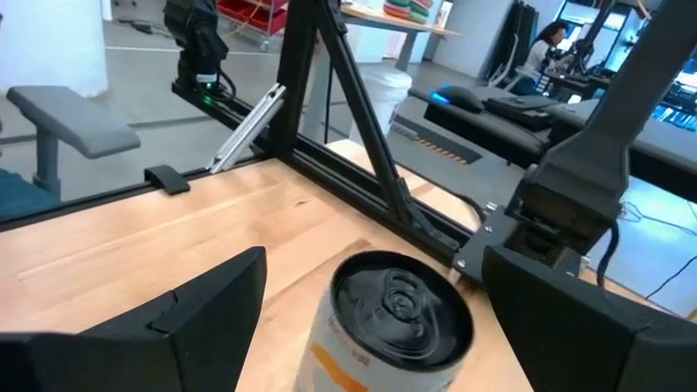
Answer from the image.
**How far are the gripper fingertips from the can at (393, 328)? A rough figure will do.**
About 3 cm from the can at (393, 328).

